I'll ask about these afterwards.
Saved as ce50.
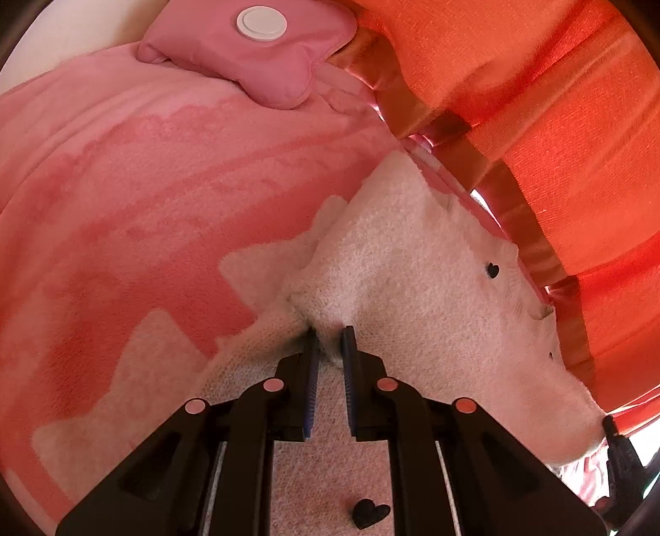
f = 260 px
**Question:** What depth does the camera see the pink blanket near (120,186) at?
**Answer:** 103 mm

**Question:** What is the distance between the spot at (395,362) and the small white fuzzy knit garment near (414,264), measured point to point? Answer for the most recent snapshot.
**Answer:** 69 mm

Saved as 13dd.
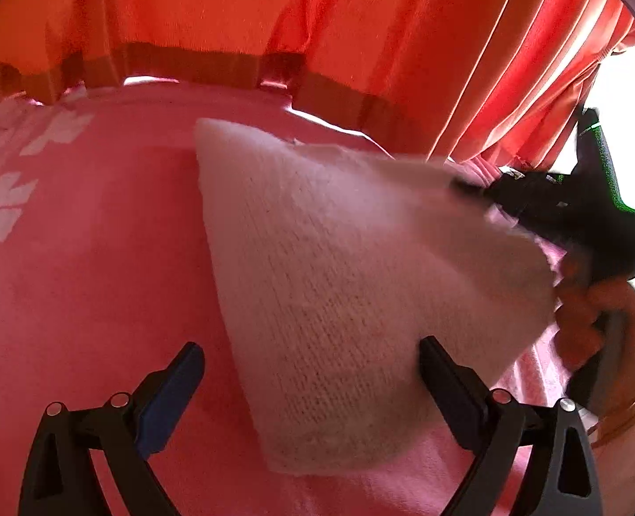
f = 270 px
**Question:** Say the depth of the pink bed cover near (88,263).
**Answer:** 136 mm

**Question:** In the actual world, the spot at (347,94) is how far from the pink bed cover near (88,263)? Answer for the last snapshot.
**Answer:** 405 mm

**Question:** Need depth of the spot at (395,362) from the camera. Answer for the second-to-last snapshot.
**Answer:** 132 mm

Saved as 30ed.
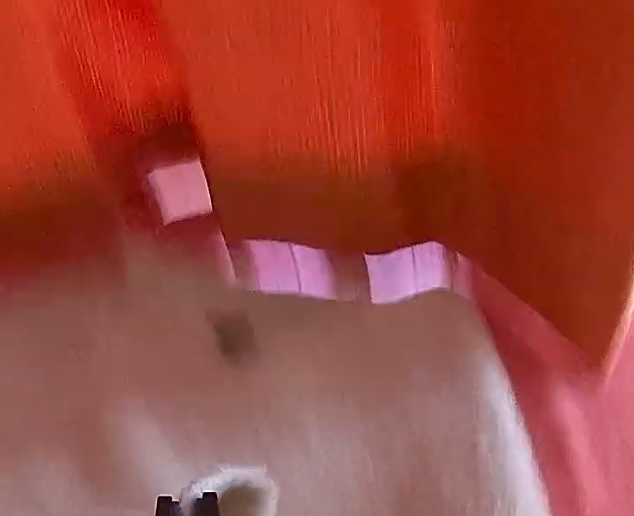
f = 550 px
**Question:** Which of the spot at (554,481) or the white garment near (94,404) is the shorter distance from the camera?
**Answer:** The spot at (554,481)

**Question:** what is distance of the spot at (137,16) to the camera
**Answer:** 279 mm

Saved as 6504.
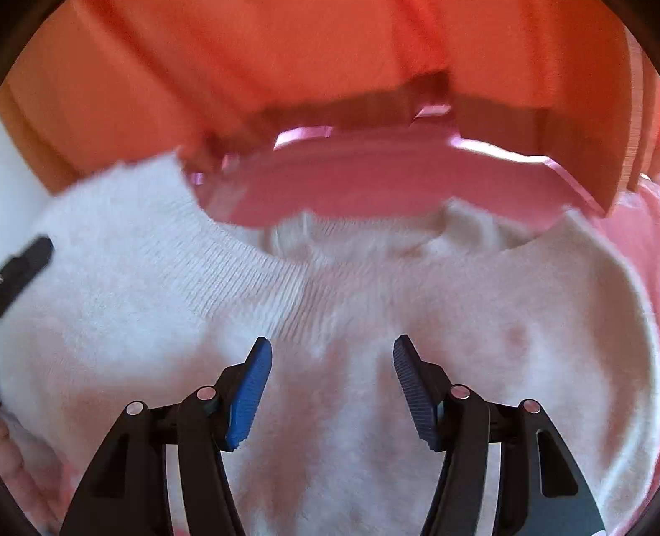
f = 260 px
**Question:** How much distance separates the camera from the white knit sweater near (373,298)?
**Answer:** 212 mm

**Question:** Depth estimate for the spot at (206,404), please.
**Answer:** 67 mm

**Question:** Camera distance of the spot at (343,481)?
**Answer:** 137 mm

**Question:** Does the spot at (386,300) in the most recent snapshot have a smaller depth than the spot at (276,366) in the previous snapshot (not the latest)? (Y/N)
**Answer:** Y

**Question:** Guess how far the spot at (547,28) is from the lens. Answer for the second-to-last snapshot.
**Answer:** 227 mm

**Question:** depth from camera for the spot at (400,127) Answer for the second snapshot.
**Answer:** 387 mm

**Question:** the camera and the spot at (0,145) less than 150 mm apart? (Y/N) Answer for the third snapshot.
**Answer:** N

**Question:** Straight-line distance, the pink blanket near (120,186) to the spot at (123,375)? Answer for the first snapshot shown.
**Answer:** 99 mm

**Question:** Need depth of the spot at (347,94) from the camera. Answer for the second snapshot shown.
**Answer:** 373 mm

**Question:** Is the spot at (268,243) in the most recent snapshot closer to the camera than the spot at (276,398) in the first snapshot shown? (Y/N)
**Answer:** N

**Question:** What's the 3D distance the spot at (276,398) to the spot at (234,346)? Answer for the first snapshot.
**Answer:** 39 mm

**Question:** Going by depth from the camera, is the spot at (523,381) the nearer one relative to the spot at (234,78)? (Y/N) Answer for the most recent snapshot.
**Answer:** Y

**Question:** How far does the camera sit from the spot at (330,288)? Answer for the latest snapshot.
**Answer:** 231 mm

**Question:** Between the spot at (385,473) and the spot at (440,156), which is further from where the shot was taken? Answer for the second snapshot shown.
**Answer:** The spot at (440,156)

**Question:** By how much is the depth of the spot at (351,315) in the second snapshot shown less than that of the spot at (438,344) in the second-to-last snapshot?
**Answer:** 174 mm

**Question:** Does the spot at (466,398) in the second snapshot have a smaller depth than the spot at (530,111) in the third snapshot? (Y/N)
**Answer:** Y

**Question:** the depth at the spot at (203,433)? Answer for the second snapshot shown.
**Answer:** 112 mm

